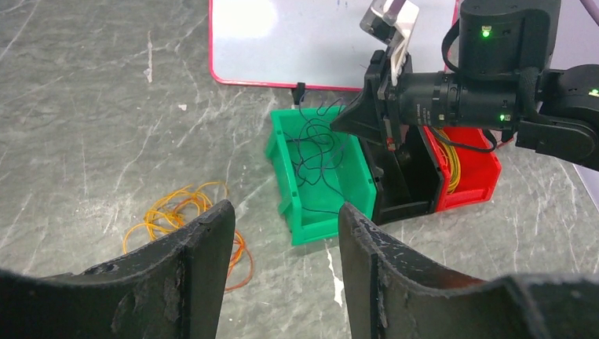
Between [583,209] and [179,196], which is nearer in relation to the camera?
[179,196]

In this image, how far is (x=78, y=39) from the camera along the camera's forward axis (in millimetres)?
520

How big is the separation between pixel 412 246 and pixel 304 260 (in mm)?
180

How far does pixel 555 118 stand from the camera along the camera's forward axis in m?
0.278

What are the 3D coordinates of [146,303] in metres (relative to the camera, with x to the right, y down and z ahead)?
(-0.029, 0.025, 0.064)

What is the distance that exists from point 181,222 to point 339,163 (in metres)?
0.249

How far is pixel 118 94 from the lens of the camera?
0.503 m

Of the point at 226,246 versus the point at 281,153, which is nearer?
the point at 226,246

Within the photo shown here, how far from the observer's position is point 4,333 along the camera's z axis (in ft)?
0.123

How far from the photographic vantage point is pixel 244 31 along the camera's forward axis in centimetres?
52.6

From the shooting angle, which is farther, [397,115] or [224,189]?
[224,189]

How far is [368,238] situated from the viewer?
0.323 ft

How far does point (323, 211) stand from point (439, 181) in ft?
0.587

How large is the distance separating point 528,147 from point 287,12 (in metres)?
0.393

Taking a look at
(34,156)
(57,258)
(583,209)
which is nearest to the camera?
(57,258)

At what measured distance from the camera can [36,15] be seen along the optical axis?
517mm

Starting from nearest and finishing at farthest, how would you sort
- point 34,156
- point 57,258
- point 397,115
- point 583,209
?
1. point 397,115
2. point 57,258
3. point 34,156
4. point 583,209

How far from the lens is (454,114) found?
1.088ft

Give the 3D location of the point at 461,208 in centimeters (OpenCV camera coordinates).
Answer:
(28.3, 6.8, 59.2)

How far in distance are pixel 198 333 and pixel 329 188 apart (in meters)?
0.442

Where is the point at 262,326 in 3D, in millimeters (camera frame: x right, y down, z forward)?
(-47, 201, 434)

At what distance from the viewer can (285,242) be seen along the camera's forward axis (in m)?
0.485

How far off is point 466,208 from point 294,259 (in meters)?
0.329
